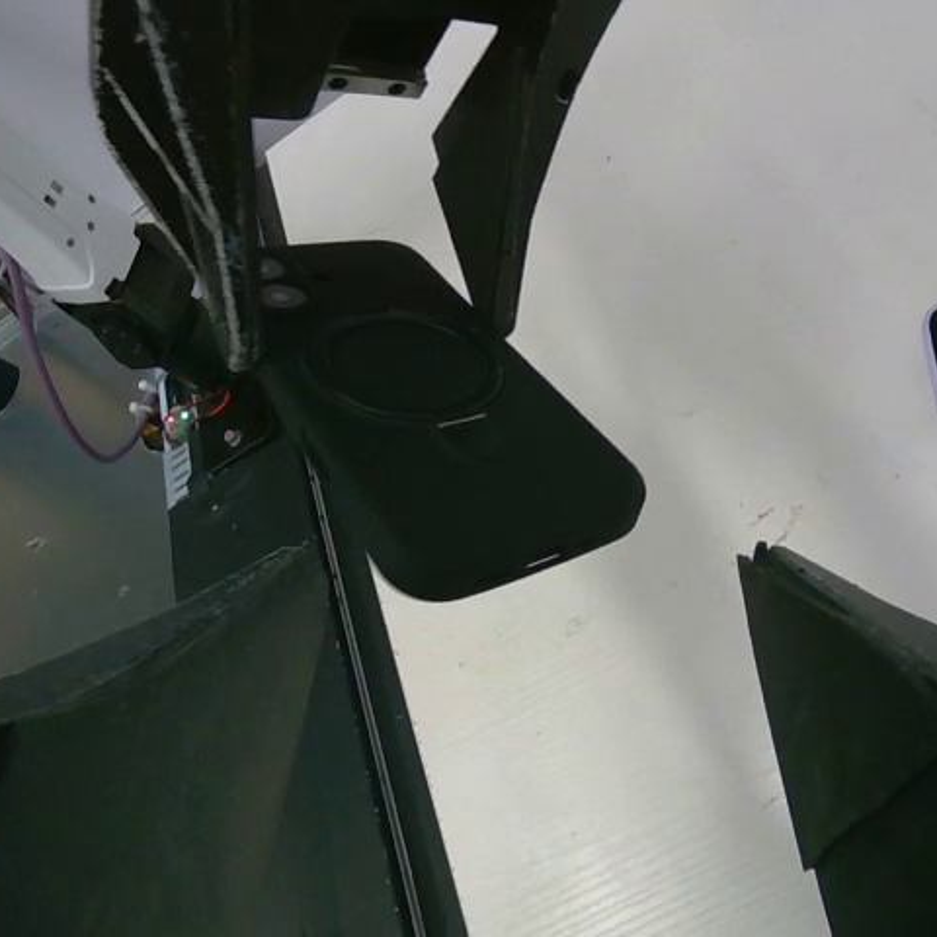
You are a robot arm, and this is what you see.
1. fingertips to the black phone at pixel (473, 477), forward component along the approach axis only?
38 mm
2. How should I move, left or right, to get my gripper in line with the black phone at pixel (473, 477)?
left
